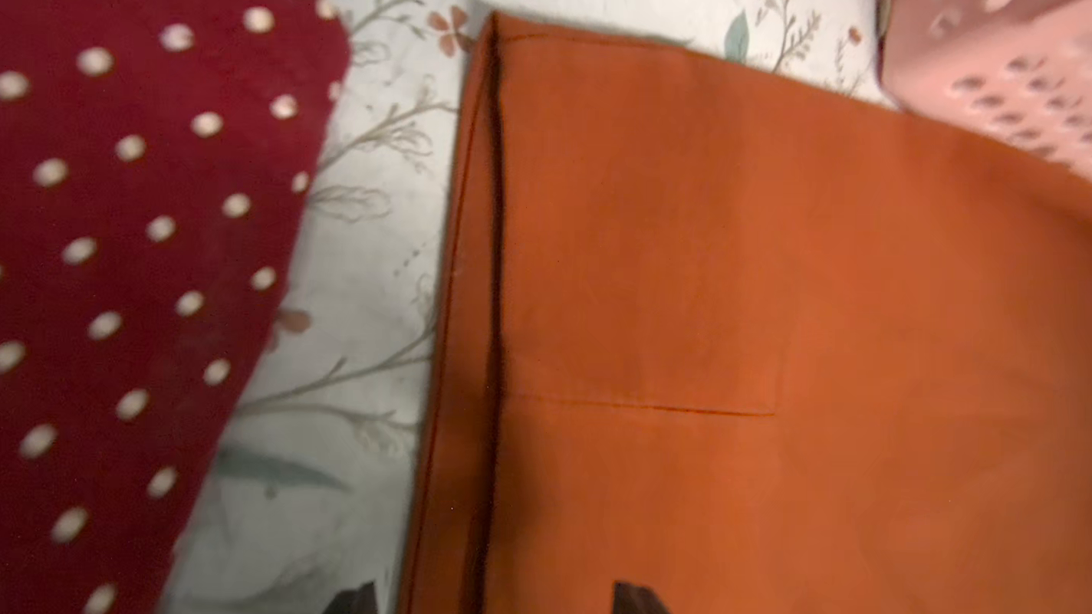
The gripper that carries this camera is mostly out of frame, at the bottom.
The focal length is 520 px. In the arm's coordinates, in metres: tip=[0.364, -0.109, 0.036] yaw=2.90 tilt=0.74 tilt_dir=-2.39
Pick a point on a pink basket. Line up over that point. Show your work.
Pink basket: at (1058, 21)
Where the gripper would land: (444, 577)
Offset right in the picture ≈ 0.176 m
Offset up in the picture ≈ 0.143 m
Picture right, in the arm's axes = (cos(yaw), sin(yaw)) = (cos(2.90), sin(2.90)) = (-0.971, 0.239)
Picture up, in the arm's axes = (-sin(yaw), cos(yaw)) = (-0.239, -0.971)
Move = offset right × picture right + offset up × picture up = 0.176 × (-0.971, 0.239) + 0.143 × (-0.239, -0.971) = (-0.205, -0.097) m
Target = tip + move = (0.364, -0.109) + (-0.205, -0.097) = (0.159, -0.206) m
Distance to move = √((-0.205)² + (-0.097)²) = 0.227 m
Lined up to begin with (within 0.02 m)? 0.227 ≥ 0.02, so no
